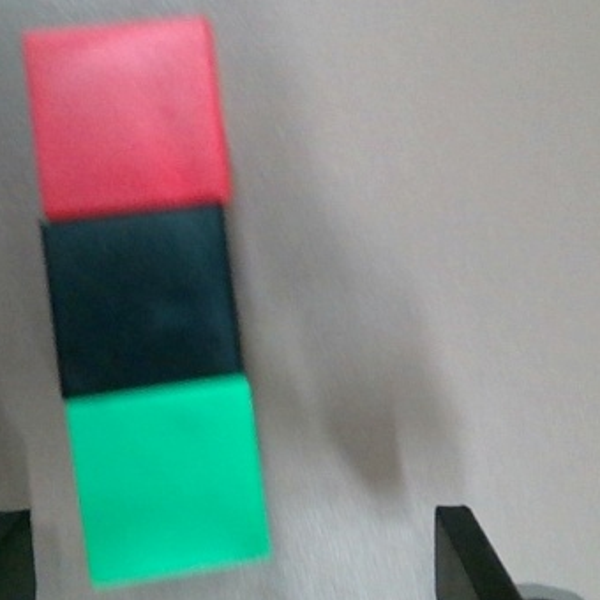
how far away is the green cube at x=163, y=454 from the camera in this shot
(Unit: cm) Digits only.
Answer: 12.5
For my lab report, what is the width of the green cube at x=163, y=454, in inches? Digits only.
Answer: 1.3
